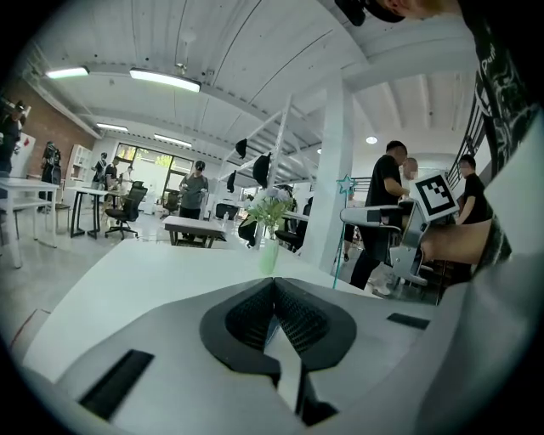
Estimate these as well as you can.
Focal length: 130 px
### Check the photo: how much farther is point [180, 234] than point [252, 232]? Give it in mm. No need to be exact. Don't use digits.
one thousand six hundred twenty-two millimetres

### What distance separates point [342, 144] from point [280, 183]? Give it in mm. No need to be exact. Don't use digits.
one thousand one hundred millimetres

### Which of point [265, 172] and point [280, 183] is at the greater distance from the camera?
point [280, 183]

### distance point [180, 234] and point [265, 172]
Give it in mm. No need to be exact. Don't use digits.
two thousand six hundred eighty-six millimetres

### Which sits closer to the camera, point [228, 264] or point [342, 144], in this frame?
point [228, 264]

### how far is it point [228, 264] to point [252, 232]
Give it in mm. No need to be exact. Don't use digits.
four hundred forty-five millimetres

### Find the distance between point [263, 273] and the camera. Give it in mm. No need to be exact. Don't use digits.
four hundred forty-seven millimetres

